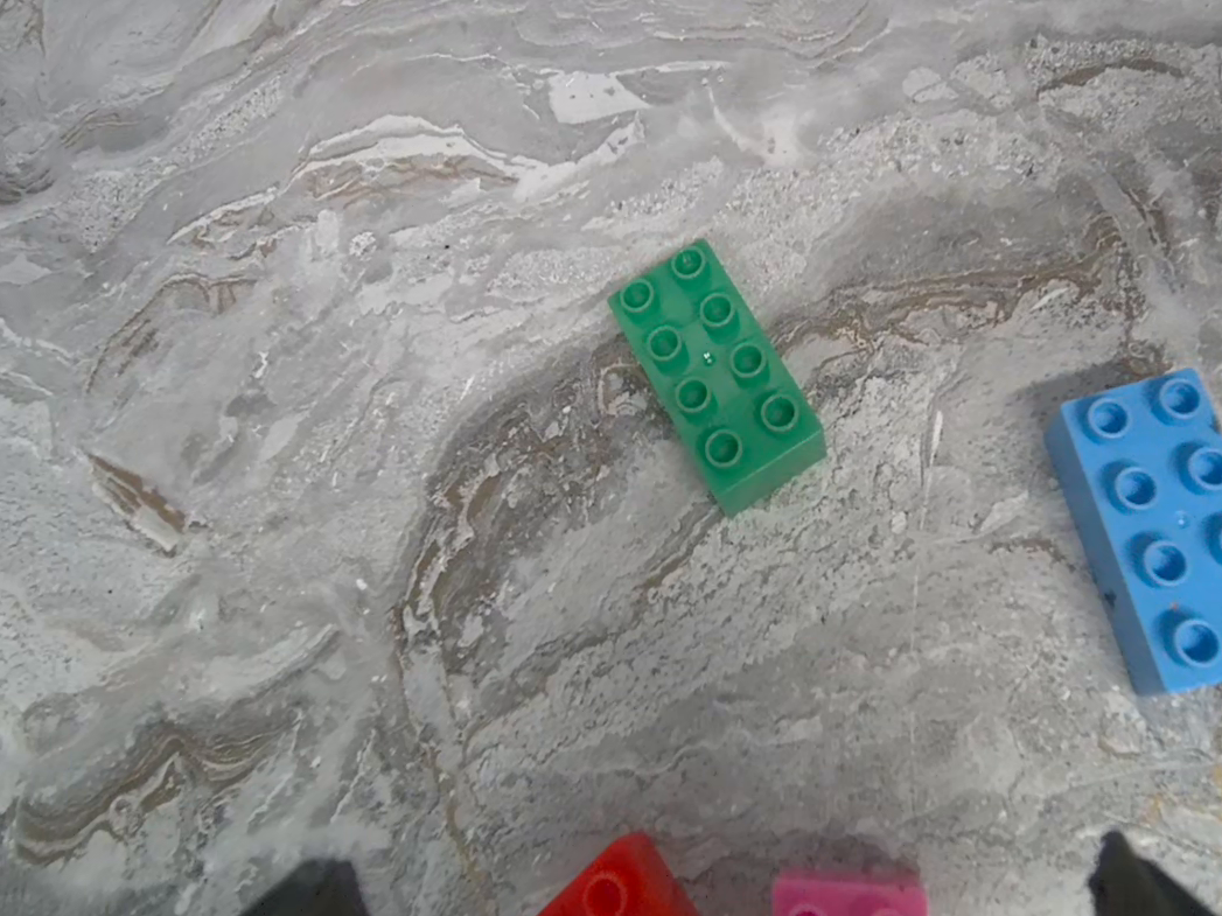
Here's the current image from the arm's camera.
Operator: How much does the green brick at <725, 387> measure along its longest side? Round it. Say it as you would aloud.
Robot: Seven centimetres.
Operator: Width of the green brick at <725, 387> please. Round it. Say it as you would aloud.
Robot: Three centimetres.
Operator: Between the light blue brick at <1200, 596> and the green brick at <725, 387>, what's closest to the camera?
Robot: The light blue brick.
Operator: In three-dimensional space, how far apart are the green brick at <725, 387> and the light blue brick at <1200, 596>? Round it. Say it as you would aloud.
Robot: Twelve centimetres.
